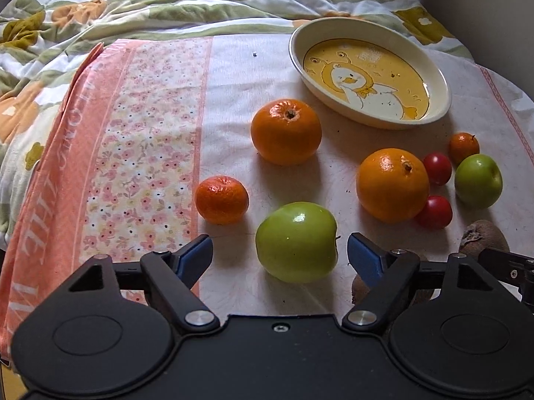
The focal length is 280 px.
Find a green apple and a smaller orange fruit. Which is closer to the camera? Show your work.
Green apple: at (296, 239), depth ≈ 16.2 cm
Smaller orange fruit: at (220, 197), depth ≈ 18.7 cm
Depths: 16.2 < 18.7
Closer: green apple
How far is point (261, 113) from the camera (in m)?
0.22
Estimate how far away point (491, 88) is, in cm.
35.2
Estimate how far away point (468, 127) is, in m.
0.29
